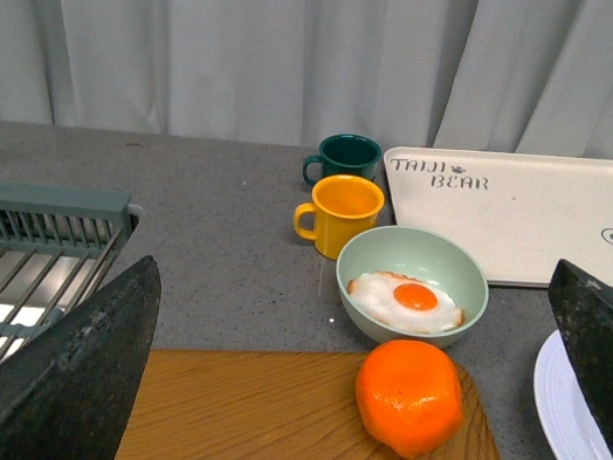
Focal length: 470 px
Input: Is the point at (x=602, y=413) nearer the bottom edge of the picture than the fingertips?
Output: Yes.
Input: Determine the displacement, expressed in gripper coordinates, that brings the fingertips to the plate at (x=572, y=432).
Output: You'd move 18.0 cm right, 25.0 cm down and 12.0 cm forward.
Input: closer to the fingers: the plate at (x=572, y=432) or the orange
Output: The orange is the nearer one.
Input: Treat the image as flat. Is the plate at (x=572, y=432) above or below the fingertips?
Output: In the image, the plate at (x=572, y=432) is below the fingertips.
